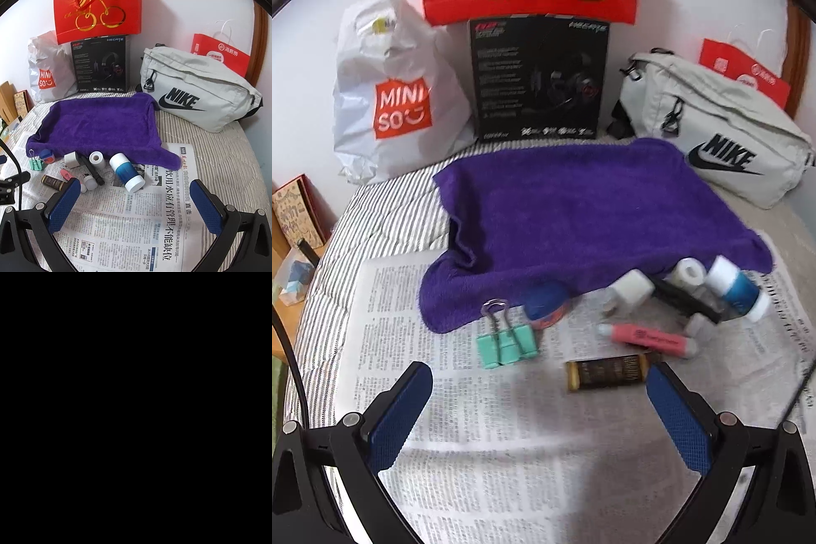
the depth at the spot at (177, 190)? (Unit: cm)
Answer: 22.9 centimetres.
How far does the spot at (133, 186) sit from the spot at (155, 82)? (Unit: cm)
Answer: 29.9 centimetres.
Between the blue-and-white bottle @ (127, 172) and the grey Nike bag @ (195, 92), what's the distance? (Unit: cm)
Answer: 27.2 centimetres.
